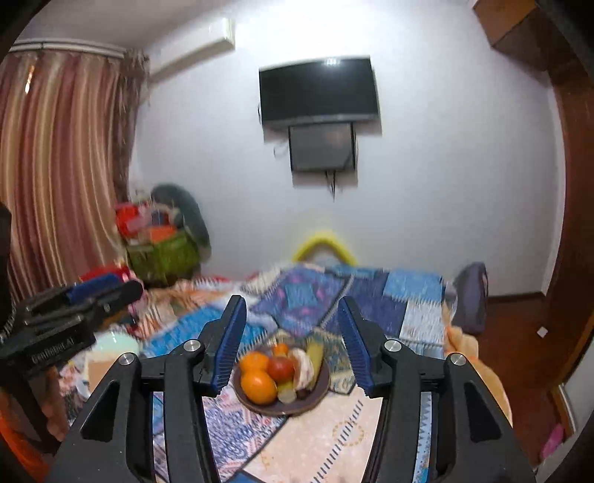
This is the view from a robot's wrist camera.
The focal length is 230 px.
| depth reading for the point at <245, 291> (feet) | 2.3 |
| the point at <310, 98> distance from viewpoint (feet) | 3.9 |
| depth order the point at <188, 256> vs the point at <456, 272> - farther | point at <188, 256> |
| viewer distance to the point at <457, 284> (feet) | 3.9 |
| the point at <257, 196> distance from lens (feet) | 5.0 |
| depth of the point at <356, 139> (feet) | 4.1 |
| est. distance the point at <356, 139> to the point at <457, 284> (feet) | 3.7 |
